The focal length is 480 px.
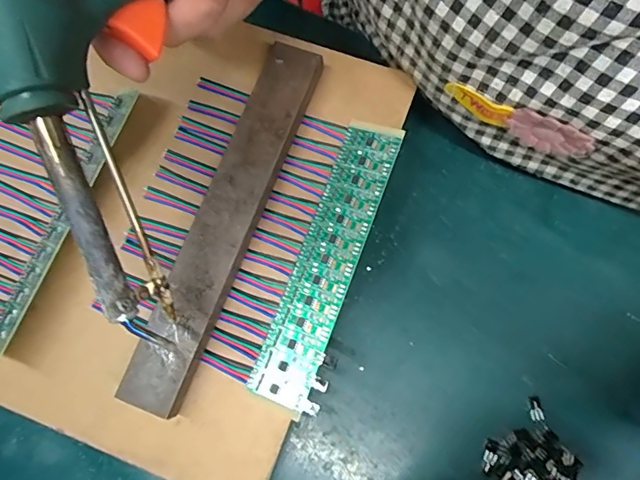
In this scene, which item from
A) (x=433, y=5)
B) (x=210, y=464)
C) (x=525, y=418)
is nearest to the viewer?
(x=433, y=5)

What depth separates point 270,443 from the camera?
0.794 ft

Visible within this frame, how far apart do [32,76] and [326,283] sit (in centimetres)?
15.8

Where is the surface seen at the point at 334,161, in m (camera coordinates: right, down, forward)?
(0.008, -0.045, 0.274)

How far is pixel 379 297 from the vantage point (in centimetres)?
29.2

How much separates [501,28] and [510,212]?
13.3cm

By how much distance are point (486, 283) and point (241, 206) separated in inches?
6.04

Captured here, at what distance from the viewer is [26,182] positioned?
11.01 inches

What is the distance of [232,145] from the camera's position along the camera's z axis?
261mm

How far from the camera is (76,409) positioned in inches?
9.94

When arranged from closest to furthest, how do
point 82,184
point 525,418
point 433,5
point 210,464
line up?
point 82,184, point 433,5, point 210,464, point 525,418

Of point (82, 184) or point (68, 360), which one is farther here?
point (68, 360)

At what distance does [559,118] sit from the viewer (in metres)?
0.214

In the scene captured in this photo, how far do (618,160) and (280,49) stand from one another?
185mm

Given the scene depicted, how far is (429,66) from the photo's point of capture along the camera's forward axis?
24.2 centimetres

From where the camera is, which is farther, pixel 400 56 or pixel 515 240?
pixel 515 240

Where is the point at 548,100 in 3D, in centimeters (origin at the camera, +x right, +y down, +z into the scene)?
(10.1, -6.1, 21.1)

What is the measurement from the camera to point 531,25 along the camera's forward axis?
0.616ft

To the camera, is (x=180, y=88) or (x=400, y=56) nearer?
(x=400, y=56)

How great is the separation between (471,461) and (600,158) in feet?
0.576

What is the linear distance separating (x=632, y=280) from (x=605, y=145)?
11.2 centimetres

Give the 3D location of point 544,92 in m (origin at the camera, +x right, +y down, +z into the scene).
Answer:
(0.099, -0.065, 0.210)

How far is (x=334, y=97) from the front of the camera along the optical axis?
0.284 metres
